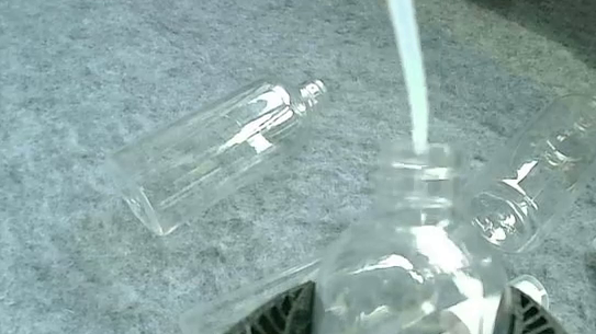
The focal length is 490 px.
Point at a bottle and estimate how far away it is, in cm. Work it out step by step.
Pixel: (189, 164)
Endpoints: (127, 200), (318, 100)
Size in pixels = √((318 − 127)² + (200 − 100)²) = 216 px
Actual size ≈ 11.7 cm
Depth = focal length × actual size ÷ size in pixels = 490 × 11.7 ÷ 216 = 26.5 cm
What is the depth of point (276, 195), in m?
0.243
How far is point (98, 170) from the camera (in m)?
0.246
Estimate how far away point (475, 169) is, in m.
0.262
